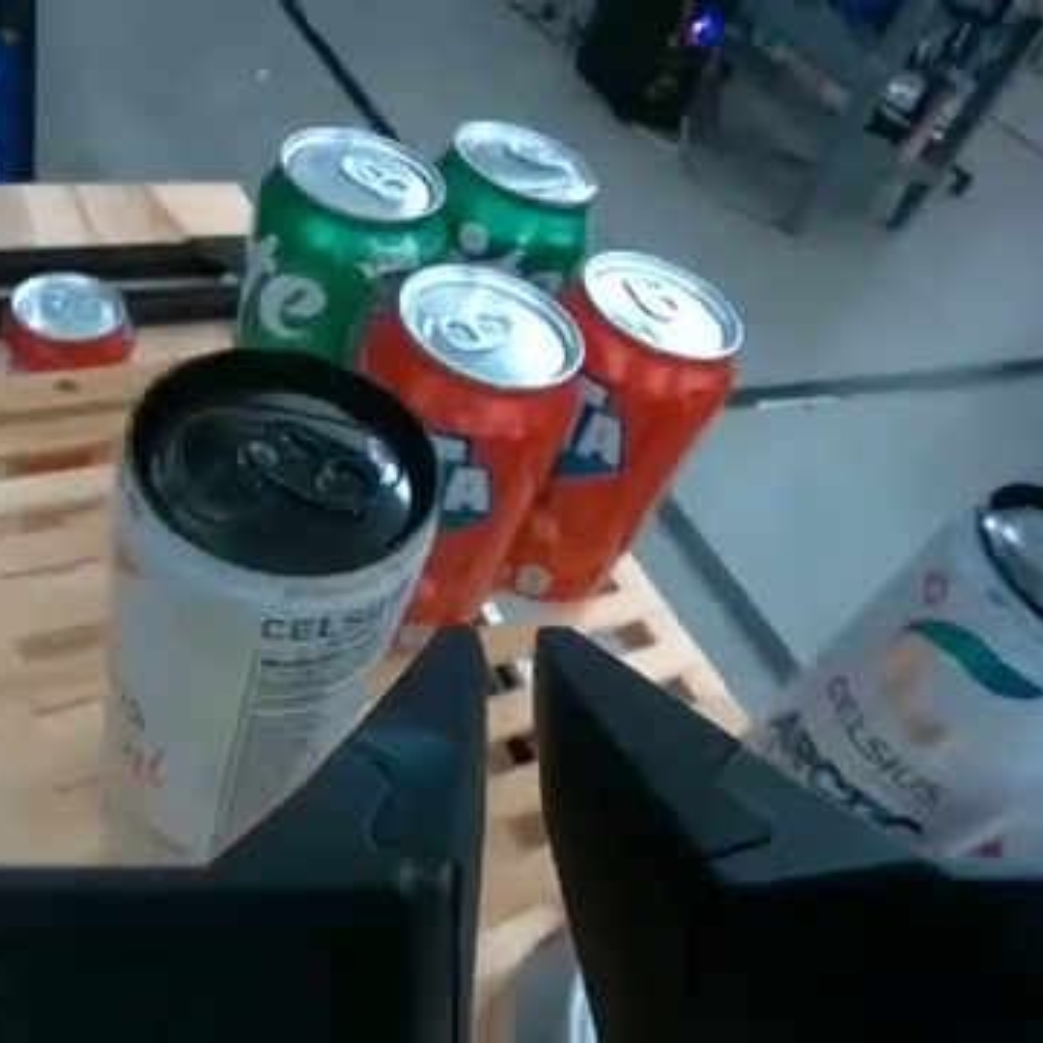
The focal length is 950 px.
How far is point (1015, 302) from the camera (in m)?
3.18
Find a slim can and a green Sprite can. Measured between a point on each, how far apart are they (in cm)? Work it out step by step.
Slim can: pixel (1029, 641), depth ≈ 19.0 cm
Green Sprite can: pixel (520, 183), depth ≈ 32.3 cm
Difference in the image plane ≈ 16.7 cm
Depth difference = 32.3 − 19.0 = 13.3 cm
Total distance = √(difference in the image plane² + depth difference²) = √(16.7² + 13.3²) = 21.3 cm
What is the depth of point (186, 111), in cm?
259.3
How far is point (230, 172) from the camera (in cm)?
243.2
